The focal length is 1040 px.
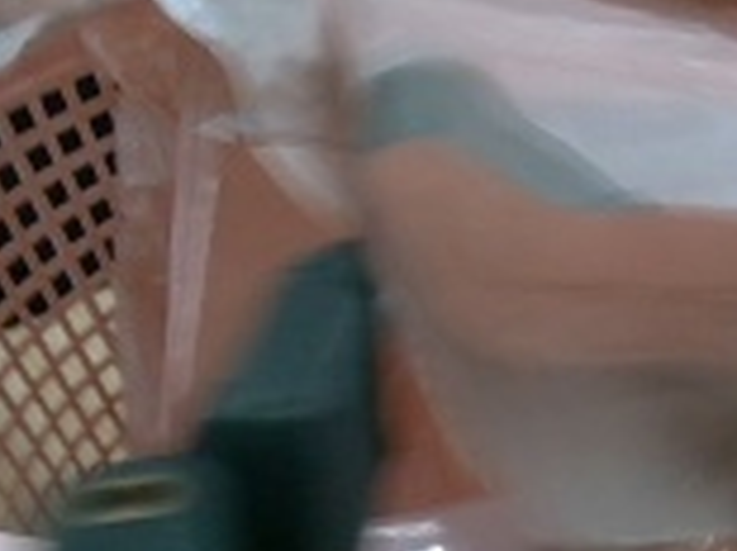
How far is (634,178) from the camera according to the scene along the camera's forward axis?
10.1cm

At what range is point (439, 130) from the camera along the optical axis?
0.110 m

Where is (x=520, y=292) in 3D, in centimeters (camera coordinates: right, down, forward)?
(1.6, 0.2, 10.8)

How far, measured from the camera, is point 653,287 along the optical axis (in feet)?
0.346

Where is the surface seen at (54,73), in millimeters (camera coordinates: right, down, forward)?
(-92, -60, 320)

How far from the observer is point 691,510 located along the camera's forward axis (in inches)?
4.19

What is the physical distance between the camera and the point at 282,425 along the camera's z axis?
76mm

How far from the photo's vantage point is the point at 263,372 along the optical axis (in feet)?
0.273

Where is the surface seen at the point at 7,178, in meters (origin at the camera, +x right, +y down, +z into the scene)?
(-0.105, -0.029, 0.321)

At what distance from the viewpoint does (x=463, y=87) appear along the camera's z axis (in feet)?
0.377

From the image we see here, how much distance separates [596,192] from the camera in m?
0.101

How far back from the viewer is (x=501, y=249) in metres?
0.107
